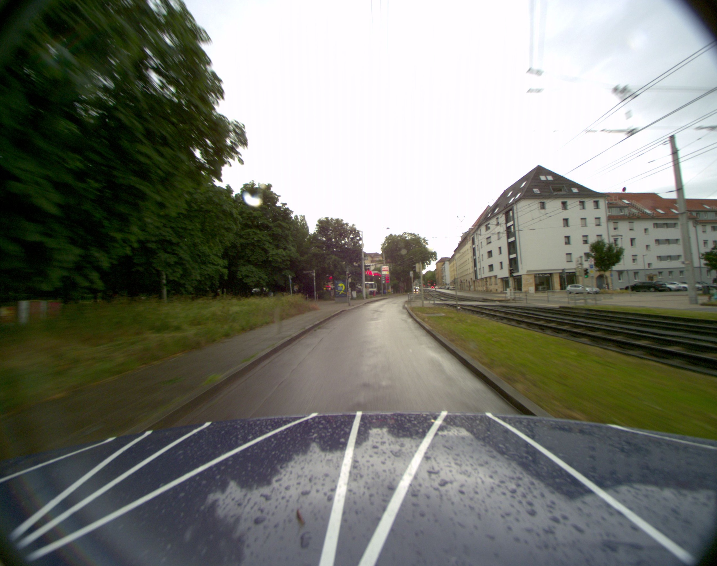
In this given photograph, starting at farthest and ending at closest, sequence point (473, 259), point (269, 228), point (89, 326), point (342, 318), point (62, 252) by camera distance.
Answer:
point (473, 259) → point (269, 228) → point (342, 318) → point (89, 326) → point (62, 252)

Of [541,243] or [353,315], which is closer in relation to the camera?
[353,315]

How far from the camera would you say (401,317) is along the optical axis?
14.3 metres

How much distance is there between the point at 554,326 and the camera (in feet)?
32.8

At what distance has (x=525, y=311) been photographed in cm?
1654

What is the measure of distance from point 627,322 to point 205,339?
1644 centimetres

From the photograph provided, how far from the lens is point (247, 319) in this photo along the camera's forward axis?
34.1 feet

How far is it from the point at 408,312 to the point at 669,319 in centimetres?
1097

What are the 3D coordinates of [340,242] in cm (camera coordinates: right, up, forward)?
(-307, 663, 3888)

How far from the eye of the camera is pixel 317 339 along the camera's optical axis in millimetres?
8463

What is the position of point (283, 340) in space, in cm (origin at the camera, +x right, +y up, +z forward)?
(-233, -166, 771)

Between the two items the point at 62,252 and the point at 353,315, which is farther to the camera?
the point at 353,315

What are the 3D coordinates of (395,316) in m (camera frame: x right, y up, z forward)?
(2.11, -1.81, 15.04)

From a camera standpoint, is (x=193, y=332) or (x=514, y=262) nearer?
(x=193, y=332)

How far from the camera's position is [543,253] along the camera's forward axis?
42933 mm

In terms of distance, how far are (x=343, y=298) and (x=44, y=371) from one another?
2371 centimetres

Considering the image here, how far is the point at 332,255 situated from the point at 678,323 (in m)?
32.5

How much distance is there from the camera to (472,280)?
75.4 meters

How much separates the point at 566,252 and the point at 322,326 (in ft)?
163

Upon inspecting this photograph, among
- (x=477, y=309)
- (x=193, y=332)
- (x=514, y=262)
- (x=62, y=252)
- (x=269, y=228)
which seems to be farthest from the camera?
(x=514, y=262)

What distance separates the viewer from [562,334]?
9239 mm

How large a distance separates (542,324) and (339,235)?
31.2 m

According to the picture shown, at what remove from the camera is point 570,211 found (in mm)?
43750
